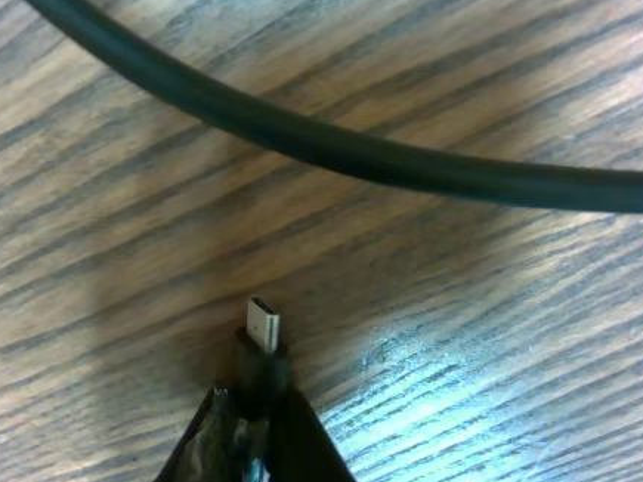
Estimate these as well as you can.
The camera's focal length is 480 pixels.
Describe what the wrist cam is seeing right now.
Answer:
A dark cable curves across the upper part of a brown wood-grain surface. At the bottom, dark gripper fingers come into view with a small silver metal connector-like tip poking out between them. Bright glare reflects off the surface at the lower right.
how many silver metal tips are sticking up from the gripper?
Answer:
Just one
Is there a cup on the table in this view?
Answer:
No, there's no cup in view.
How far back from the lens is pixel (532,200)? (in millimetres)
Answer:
83 millimetres
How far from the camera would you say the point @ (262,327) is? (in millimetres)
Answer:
88 millimetres
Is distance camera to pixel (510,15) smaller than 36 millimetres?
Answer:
No
